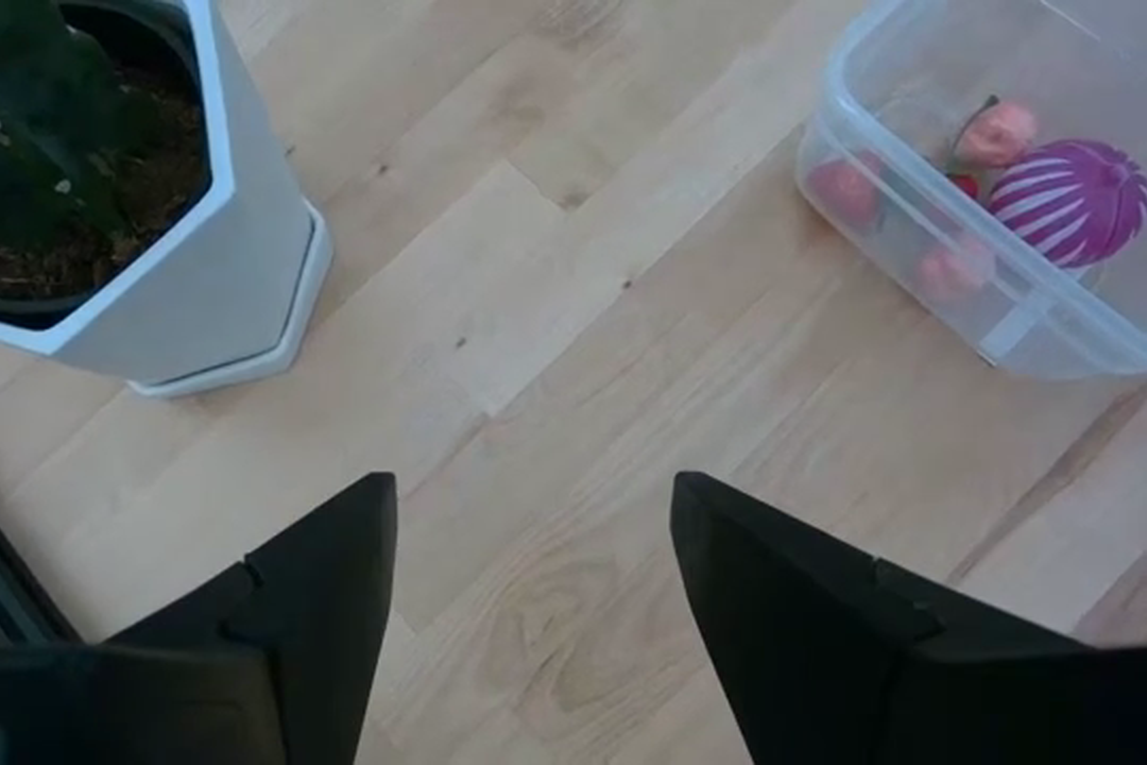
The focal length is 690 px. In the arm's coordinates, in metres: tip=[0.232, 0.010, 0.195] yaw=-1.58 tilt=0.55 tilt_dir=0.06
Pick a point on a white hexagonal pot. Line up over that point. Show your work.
White hexagonal pot: at (190, 328)
Going straight down, the gripper lands at: (522, 522)
Gap right in the picture ≈ -0.124 m
Gap up in the picture ≈ 0.071 m
Picture right, in the arm's axes = (cos(yaw), sin(yaw)) = (cos(-1.58), sin(-1.58)) = (-0.009, -1.000)
Picture up, in the arm's axes = (-sin(yaw), cos(yaw)) = (1.000, -0.009)
Move = gap right · picture right + gap up · picture up = -0.124 · (-0.009, -1.000) + 0.071 · (1.000, -0.009) = (0.072, 0.123) m
Target = tip + move = (0.232, 0.010) + (0.072, 0.123) = (0.304, 0.133) m
Length of the move = √(0.072² + 0.123²) = 0.143 m
Lined up before the move (within 0.02 m)? 0.143 ≥ 0.02, so no
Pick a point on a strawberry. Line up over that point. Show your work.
Strawberry: at (842, 188)
Going straight down, the gripper lands at: (522, 522)
Gap right in the picture ≈ 0.140 m
Gap up in the picture ≈ 0.139 m
Picture right, in the arm's axes = (cos(yaw), sin(yaw)) = (cos(-1.58), sin(-1.58)) = (-0.009, -1.000)
Picture up, in the arm's axes = (-sin(yaw), cos(yaw)) = (1.000, -0.009)
Move = gap right · picture right + gap up · picture up = 0.140 · (-0.009, -1.000) + 0.139 · (1.000, -0.009) = (0.138, -0.141) m
Target = tip + move = (0.232, 0.010) + (0.138, -0.141) = (0.370, -0.131) m
Length of the move = √(0.138² + (-0.141)²) = 0.197 m
Lined up before the move (within 0.02 m)? 0.197 ≥ 0.02, so no
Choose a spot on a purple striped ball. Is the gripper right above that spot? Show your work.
Purple striped ball: at (1073, 194)
Going straight down, the gripper lands at: (522, 522)
Gap right in the picture ≈ 0.231 m
Gap up in the picture ≈ 0.131 m
Picture right, in the arm's axes = (cos(yaw), sin(yaw)) = (cos(-1.58), sin(-1.58)) = (-0.009, -1.000)
Picture up, in the arm's axes = (-sin(yaw), cos(yaw)) = (1.000, -0.009)
Move = gap right · picture right + gap up · picture up = 0.231 · (-0.009, -1.000) + 0.131 · (1.000, -0.009) = (0.129, -0.232) m
Target = tip + move = (0.232, 0.010) + (0.129, -0.232) = (0.361, -0.222) m
Length of the move = √(0.129² + (-0.232)²) = 0.265 m
Lined up (within 0.02 m)? 0.265 ≥ 0.02, so no
